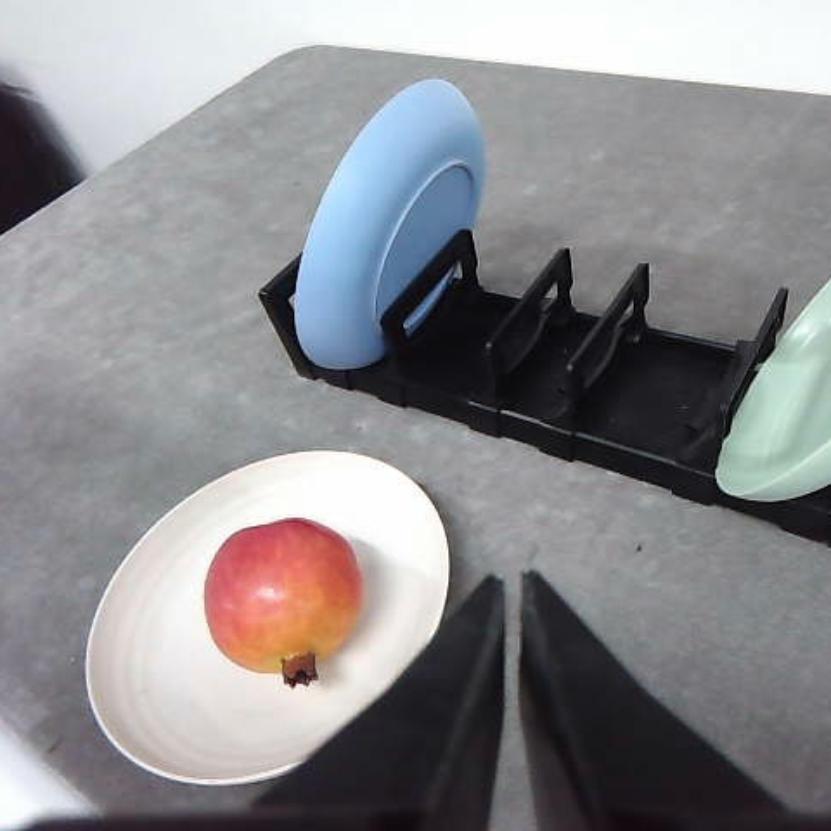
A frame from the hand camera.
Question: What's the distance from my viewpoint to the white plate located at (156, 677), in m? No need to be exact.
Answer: The white plate located at (156, 677) has a depth from the camera of 0.42 meters.

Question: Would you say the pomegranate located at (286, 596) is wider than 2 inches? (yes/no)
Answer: Yes.

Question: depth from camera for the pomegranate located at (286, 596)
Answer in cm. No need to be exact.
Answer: The camera sees the pomegranate located at (286, 596) at a depth of 38 centimeters.

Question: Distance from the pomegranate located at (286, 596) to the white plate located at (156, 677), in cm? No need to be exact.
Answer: A straight line from the white plate located at (156, 677) to the pomegranate located at (286, 596) would be 10 centimeters long.

